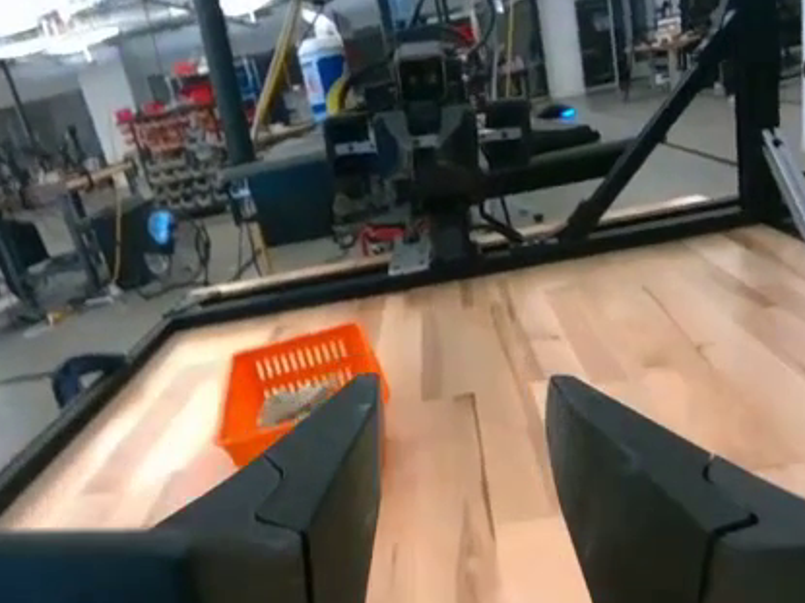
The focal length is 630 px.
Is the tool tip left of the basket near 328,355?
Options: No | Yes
No
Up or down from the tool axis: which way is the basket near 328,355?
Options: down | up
down
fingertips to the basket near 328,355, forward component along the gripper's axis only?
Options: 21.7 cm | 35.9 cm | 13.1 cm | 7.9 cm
35.9 cm
